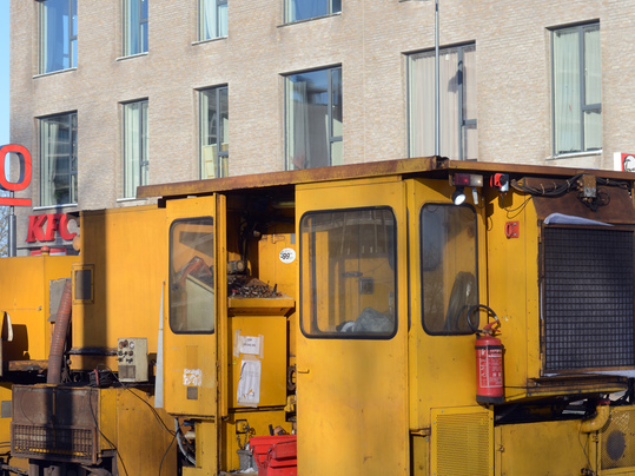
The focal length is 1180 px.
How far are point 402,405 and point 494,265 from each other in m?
1.24

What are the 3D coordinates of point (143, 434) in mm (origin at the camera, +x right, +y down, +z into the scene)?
(-1594, 1793, 10646)

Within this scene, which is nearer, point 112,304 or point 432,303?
point 432,303

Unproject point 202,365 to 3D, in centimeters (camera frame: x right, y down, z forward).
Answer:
(-94, 104, 949)

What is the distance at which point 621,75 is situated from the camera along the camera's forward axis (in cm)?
2439

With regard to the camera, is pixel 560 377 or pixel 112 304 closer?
pixel 560 377

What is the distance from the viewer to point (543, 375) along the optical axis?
8.25 metres

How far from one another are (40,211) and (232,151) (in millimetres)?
8487

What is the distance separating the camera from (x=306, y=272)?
8.69 metres

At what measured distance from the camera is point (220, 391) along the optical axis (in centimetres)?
937

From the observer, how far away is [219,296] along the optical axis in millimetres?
9358

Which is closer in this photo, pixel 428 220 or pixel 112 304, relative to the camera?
pixel 428 220

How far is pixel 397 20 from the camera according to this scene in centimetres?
2754

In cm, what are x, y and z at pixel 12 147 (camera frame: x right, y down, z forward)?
(-848, -251, 3244)

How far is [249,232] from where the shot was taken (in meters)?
10.3

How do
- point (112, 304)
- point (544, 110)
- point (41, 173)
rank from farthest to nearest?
point (41, 173)
point (544, 110)
point (112, 304)

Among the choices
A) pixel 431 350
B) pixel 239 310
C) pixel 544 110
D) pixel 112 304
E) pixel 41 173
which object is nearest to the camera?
pixel 431 350

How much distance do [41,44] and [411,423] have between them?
31.1 meters

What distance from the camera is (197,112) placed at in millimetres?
31861

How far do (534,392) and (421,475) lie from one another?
1017mm

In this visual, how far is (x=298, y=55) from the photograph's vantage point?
29.4 metres

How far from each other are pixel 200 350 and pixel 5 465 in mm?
3938

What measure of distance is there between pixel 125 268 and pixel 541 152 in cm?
1566
